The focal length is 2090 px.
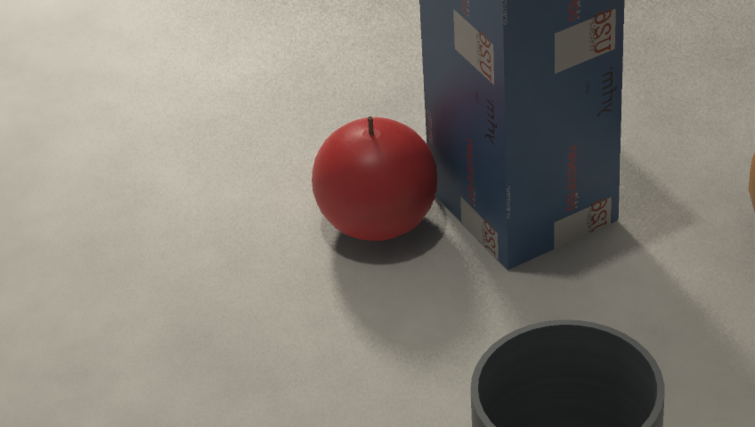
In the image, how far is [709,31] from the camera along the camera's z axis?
1177mm

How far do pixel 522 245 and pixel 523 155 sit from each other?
0.057 metres

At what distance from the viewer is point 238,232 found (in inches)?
42.10

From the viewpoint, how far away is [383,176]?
102.0 cm

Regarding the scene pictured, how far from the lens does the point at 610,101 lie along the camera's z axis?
1.005 meters

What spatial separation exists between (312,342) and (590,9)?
208 millimetres

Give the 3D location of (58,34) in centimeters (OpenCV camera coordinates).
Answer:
(-18.4, -10.4, 120.9)

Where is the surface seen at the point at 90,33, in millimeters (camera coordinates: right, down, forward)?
(-166, -104, 1208)

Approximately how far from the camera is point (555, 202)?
102.6 centimetres

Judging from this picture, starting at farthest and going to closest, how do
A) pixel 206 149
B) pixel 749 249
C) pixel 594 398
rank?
pixel 206 149
pixel 749 249
pixel 594 398

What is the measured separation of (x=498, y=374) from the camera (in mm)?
886

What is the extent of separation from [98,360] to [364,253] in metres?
0.145

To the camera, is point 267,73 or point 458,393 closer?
point 458,393

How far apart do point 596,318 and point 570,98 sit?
0.108 m

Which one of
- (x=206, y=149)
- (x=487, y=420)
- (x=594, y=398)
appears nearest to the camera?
(x=487, y=420)

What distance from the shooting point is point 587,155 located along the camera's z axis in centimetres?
101.8

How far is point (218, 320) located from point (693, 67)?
1.029 feet

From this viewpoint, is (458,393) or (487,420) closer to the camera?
(487,420)

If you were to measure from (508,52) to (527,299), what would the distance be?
0.447 ft

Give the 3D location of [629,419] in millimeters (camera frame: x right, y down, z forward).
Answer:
(109, 89, 903)

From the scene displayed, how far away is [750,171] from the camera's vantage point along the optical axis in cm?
101.3

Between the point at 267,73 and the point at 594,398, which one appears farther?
the point at 267,73

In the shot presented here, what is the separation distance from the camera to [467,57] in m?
0.983
